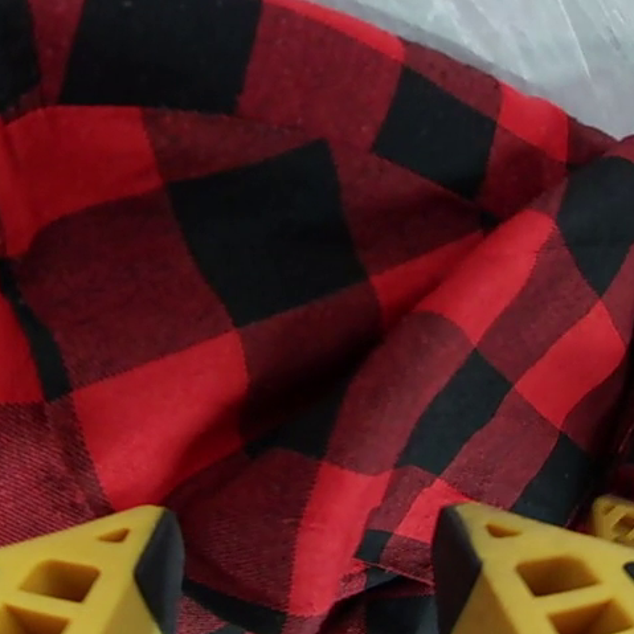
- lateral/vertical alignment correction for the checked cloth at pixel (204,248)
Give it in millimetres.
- 25 mm left, 31 mm up.
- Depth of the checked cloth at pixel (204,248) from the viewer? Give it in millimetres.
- 119 mm.
